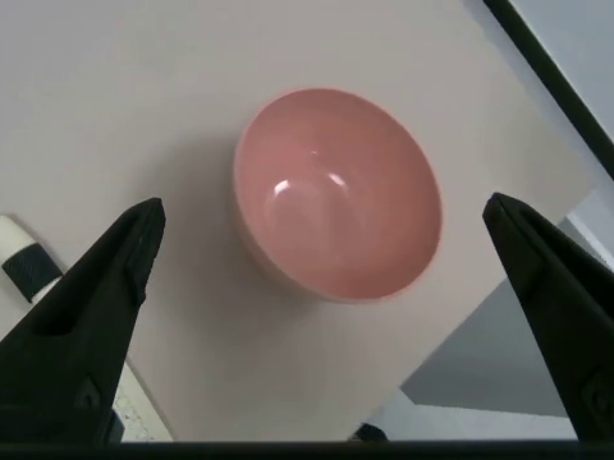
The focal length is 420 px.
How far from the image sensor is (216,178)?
323 millimetres

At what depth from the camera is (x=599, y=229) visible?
1574 mm

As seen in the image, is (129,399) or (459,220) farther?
(459,220)

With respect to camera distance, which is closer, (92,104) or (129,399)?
(129,399)

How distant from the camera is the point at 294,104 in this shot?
0.978 feet

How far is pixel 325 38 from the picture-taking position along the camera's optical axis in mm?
421

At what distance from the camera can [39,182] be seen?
274 millimetres

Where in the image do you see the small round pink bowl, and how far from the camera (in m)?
(337, 192), 0.344 m

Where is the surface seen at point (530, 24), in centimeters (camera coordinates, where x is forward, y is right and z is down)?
(160.1, 84.2, -77.5)

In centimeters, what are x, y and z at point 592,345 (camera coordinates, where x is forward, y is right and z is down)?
(8.4, 5.7, 2.3)

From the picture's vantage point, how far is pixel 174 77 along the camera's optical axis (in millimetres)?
340

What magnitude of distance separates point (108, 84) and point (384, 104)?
0.826 ft

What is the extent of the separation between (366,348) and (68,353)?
0.899ft

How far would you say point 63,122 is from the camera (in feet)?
0.961

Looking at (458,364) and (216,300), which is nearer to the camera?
(216,300)

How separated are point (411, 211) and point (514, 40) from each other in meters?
1.724

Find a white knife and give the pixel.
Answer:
(0, 237)

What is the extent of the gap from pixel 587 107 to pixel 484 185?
5.110 ft

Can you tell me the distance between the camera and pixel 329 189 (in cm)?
34.5
